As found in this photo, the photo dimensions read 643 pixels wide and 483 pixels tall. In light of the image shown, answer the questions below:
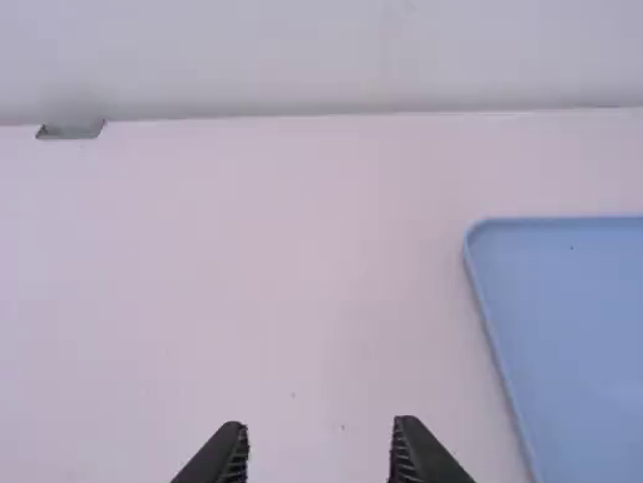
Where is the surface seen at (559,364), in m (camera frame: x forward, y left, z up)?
(0.305, -0.150, -0.077)

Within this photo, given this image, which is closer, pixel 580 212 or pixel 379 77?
pixel 580 212

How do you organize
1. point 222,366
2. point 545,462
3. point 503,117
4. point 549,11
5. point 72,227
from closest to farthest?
point 545,462 → point 222,366 → point 72,227 → point 549,11 → point 503,117

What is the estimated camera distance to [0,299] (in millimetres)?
350

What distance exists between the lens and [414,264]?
376 mm

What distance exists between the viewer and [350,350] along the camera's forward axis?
0.32m

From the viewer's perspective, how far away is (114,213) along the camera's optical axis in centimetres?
41.7

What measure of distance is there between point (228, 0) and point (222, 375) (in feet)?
1.16

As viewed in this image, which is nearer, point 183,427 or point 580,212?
point 183,427

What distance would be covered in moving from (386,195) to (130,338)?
0.24 m

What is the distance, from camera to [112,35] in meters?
0.49

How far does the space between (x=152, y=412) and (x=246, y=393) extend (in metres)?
0.06

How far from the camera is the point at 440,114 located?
535mm

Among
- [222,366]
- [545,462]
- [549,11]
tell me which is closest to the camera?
[545,462]

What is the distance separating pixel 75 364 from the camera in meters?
0.31

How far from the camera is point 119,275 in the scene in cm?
36.7

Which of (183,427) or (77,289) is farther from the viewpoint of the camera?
(77,289)

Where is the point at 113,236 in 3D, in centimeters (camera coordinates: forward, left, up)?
(39.8, 16.9, 0.4)

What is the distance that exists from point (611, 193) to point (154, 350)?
40.1 cm

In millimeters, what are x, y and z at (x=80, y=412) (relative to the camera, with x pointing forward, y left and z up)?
(288, 145, -102)

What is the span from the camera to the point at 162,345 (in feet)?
1.06

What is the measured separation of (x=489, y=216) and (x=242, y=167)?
22.6 cm

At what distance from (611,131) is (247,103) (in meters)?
0.38
